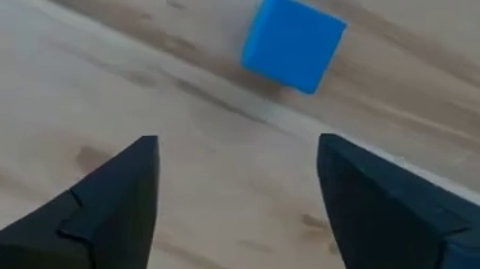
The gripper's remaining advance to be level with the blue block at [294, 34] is 2.5 inches.
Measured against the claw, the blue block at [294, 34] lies right.
